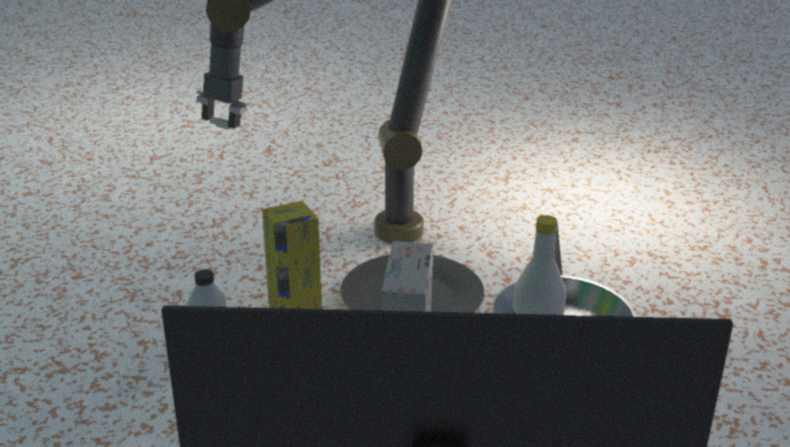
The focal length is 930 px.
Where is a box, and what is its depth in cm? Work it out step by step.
Location: (292, 256)
Opposite edges: (266, 257), (320, 254)
Size in the image = √((320 − 266)² + (257 − 254)²) = 54 px
Actual size ≈ 9.3 cm
Distance = focal length × actual size ÷ size in the image = 930 × 9.3 ÷ 54 = 160.2 cm
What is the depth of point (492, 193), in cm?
206.2
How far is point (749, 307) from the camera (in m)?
1.662
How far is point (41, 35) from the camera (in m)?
3.075
